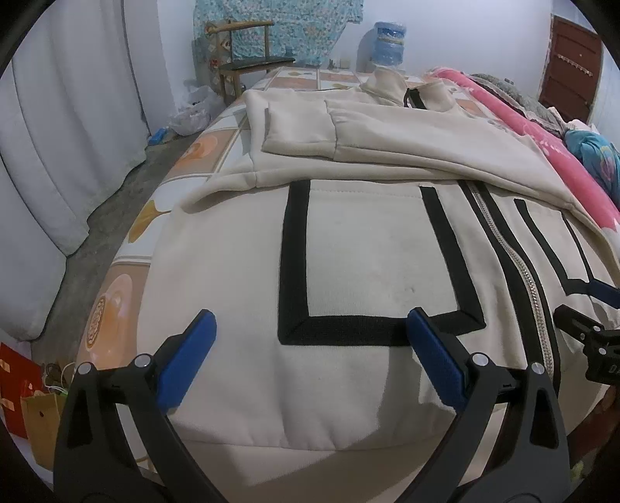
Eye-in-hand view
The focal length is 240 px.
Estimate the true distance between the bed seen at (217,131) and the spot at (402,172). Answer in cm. 21.7cm.
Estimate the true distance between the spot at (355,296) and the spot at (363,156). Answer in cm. 12.3cm.
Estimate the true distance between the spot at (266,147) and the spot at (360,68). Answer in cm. 203.2cm.
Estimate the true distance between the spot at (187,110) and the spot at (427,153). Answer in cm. 161.9cm.
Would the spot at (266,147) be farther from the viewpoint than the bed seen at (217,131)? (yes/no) No.
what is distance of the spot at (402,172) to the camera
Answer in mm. 182mm.
